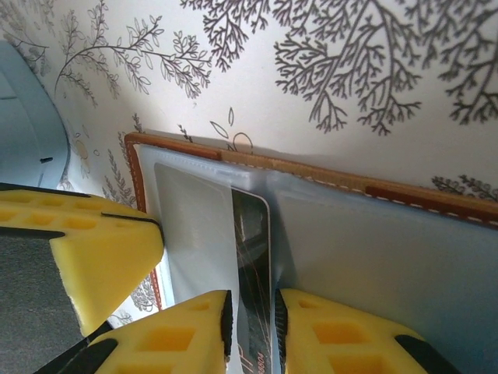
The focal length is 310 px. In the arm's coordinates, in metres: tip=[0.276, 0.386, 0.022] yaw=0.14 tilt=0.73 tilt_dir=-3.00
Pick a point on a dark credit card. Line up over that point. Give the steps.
Dark credit card: at (254, 250)
Going straight down, the gripper lands at: (261, 296)
Error right in the picture ≈ -0.004 m
Error up in the picture ≈ 0.017 m
Picture right, in the arm's axes = (cos(yaw), sin(yaw)) = (cos(0.14), sin(0.14)) = (0.990, 0.140)
Picture up, in the arm's axes = (-sin(yaw), cos(yaw)) = (-0.140, 0.990)
Move = error right × picture right + error up × picture up = -0.004 × (0.990, 0.140) + 0.017 × (-0.140, 0.990) = (-0.006, 0.016) m
New position = tip + move = (0.276, 0.386) + (-0.006, 0.016) = (0.270, 0.402) m
Distance to move = √((-0.006)² + 0.016²) = 0.017 m
Lined up already (within 0.02 m)? 0.017 < 0.02, so yes
